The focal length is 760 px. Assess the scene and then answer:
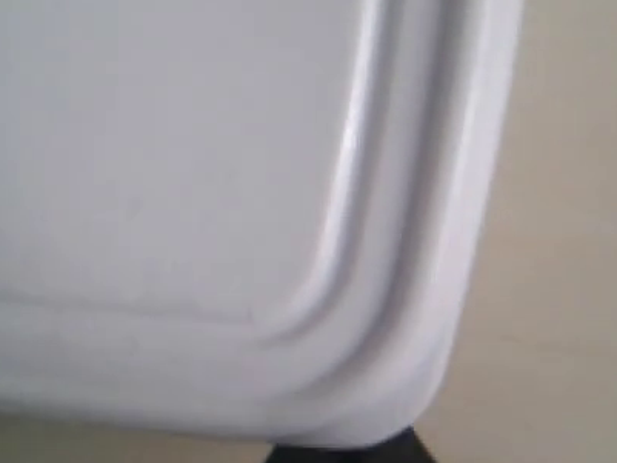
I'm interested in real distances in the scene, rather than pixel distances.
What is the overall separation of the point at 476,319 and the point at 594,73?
0.177 feet

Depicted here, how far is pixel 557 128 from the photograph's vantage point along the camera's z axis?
0.15 metres

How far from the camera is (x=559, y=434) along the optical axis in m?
0.15

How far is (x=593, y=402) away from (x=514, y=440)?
1.8 centimetres

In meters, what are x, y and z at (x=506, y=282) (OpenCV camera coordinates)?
(0.040, 0.010, 0.153)

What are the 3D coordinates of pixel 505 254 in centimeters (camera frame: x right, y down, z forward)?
(4.0, 0.5, 15.2)

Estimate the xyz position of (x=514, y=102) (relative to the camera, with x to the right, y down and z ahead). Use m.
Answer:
(0.041, -0.026, 0.149)

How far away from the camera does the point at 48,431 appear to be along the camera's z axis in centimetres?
17.0

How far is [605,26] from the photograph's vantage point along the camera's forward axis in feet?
0.47

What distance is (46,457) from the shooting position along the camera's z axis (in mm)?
171

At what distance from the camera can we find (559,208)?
149mm

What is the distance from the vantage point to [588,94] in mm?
145

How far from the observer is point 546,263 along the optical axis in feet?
0.49

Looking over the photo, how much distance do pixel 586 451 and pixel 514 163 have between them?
0.06 metres

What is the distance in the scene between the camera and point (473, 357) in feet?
0.51
